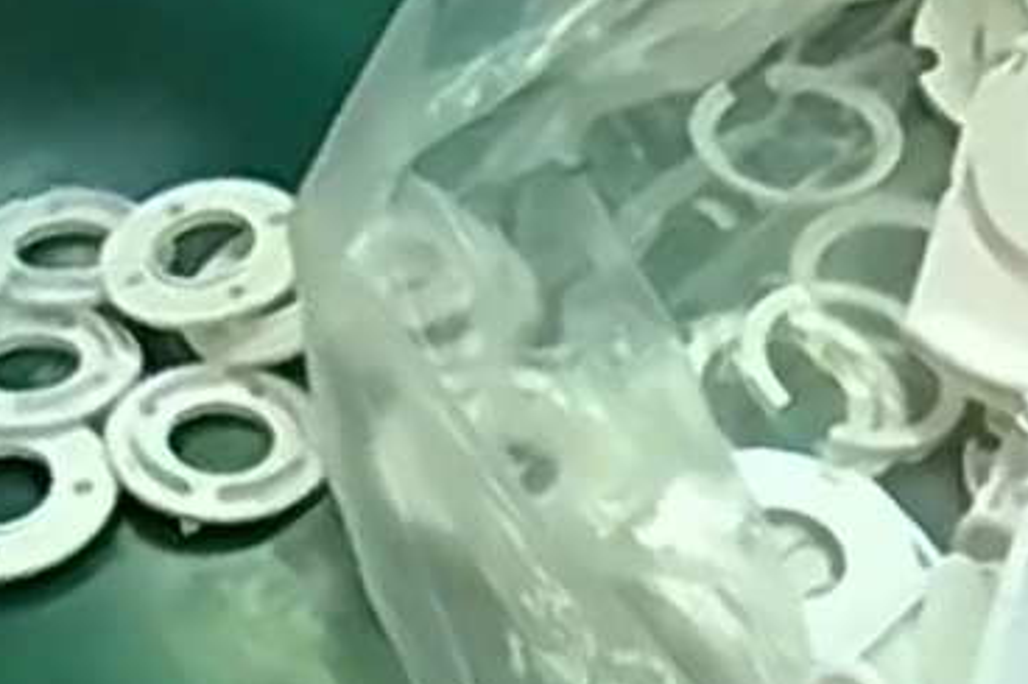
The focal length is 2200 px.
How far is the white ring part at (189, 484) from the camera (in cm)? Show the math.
Edge pixels: (105, 446), (315, 448)
Real size ≈ 4.3 cm
Size in pixels = √((315 − 105)² + (448 − 446)²) = 210 px
Distance from the camera = focal length × real size / size in pixels = 2200 × 4.3 / 210 = 45.0 cm
